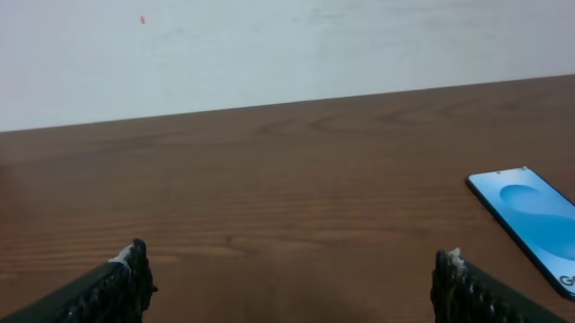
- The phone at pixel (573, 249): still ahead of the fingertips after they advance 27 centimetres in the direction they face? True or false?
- False
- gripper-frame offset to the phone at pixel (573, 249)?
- In the end effector's frame, the offset from the fingertips to the phone at pixel (573, 249) is 23.4 centimetres to the right, 12.4 centimetres down and 14.6 centimetres forward.
